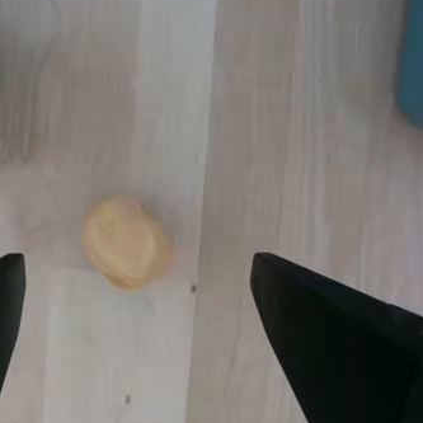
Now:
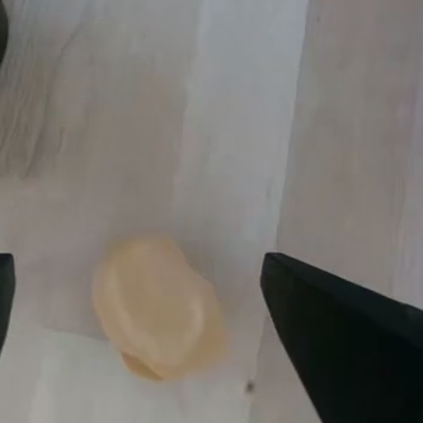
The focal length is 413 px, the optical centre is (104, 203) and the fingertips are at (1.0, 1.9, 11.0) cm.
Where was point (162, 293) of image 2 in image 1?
[127, 233]
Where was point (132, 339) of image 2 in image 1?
[111, 265]
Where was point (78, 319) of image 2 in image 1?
[73, 257]
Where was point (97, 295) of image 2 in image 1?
[85, 239]
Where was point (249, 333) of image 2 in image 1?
[189, 253]
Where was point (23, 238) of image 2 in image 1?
[29, 208]
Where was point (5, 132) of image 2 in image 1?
[6, 128]
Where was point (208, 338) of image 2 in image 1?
[161, 258]
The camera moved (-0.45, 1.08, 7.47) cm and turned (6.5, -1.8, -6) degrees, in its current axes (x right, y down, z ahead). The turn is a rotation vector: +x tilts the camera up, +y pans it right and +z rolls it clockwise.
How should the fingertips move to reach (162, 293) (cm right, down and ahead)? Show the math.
In image 1: (127, 233)
Lens distortion: small
Without the rotation = (127, 233) rotated by (-6.5, 1.8, 6) degrees = (135, 284)
Disparity in x = 135 - 162 = -27 px
Pixels from centre = 135 - 104 = 31 px
Depth = (focal length × move right - pixels from centre × move ahead) / disparity = (413 × (-0.45) - 31 × 7.47) / (-27) = (-185.85 - 231.57) / (-27) = -417.42 / (-27) = 15.5 cm
Right of the camera = (x - centre x) × depth / focal length = (162 - 104) × 15.5 / 413 = 2.2 cm
Down from the camera = (y - centre y) × depth / focal length = (293 - 203) × 15.5 / 413 = 3.4 cm
Offset = (right, down, depth) - fingertips = (2.2, 3.4, 15.5) - (1.0, 1.9, 11.0) = (1.2, 1.5, 4.5) cm
Is that point where the fingertips would close? no
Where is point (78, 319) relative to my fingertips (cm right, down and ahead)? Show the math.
In image 1: (73, 257)
Lens distortion: small, but the shift is too small to rely on once the turn is undone
Depth by eye ≈ 18.3 cm
Right of the camera = (x - centre x) × depth / focal length = (78 - 104) × 18.3 / 413 = -1.2 cm
Down from the camera = (y - centre y) × depth / focal length = (319 - 203) × 18.3 / 413 = 5.1 cm
Offset = (right, down, depth) - fingertips = (-1.2, 5.1, 18.3) - (1.0, 1.9, 11.0) = (-2.2, 3.2, 7.3) cm
Is that point where the fingertips would close? no
